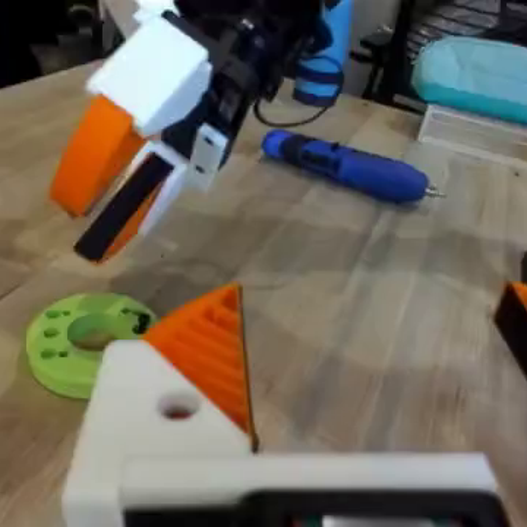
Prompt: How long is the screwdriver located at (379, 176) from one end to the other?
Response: 23.9 cm

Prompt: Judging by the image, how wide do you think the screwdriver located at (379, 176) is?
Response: 4.3 cm

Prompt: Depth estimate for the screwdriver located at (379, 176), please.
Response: 62.6 cm

